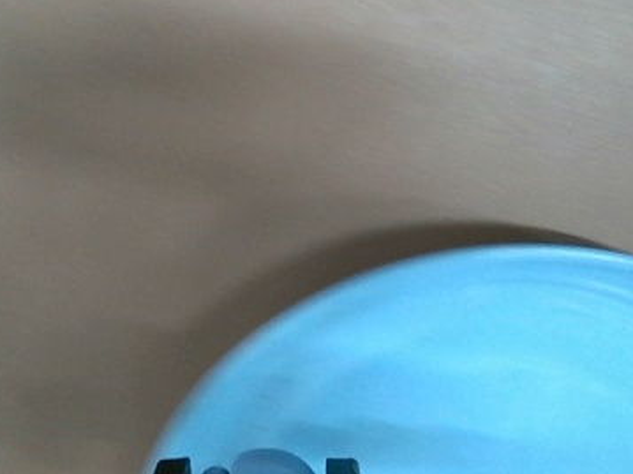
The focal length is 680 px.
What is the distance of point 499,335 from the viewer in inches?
7.02

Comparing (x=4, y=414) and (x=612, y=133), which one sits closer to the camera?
(x=612, y=133)

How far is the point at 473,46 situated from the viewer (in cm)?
16.5

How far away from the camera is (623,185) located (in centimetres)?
17.3

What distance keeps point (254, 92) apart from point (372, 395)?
3.35 inches

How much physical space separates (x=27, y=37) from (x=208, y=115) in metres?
0.048

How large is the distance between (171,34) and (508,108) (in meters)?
0.084

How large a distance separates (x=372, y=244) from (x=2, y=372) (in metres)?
0.110

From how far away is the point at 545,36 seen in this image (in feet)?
0.538

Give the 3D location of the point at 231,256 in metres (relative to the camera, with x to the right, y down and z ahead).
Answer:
(-0.022, 0.005, 0.179)

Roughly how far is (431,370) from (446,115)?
67 mm

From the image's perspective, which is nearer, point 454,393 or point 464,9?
point 464,9

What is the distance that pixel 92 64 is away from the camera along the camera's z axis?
6.60 inches

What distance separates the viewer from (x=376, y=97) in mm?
169

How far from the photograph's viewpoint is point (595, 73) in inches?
6.54

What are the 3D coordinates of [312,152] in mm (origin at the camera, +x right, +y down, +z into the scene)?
(-1, -21, 172)

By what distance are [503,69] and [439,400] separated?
8.8 centimetres

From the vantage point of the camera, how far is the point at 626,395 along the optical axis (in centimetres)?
18.3

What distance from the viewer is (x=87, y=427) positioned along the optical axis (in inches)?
7.60

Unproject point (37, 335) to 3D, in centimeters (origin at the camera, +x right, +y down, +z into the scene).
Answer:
(-7.7, 2.7, 18.6)

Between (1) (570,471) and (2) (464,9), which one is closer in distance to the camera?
(2) (464,9)
